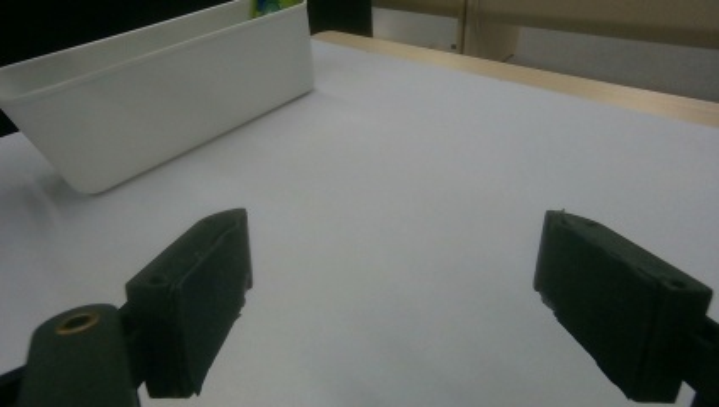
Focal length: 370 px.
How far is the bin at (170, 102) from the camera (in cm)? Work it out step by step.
Actual size ≈ 25.4 cm
Opposite edges: (26, 136), (310, 55)
Apparent size = √((310 − 26)² + (136 − 55)²) = 295 px
Distance = focal length × actual size / apparent size = 370 × 25.4 / 295 = 31.9 cm
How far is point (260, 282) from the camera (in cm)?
22.7
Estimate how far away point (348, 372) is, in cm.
18.0
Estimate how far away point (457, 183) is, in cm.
27.8
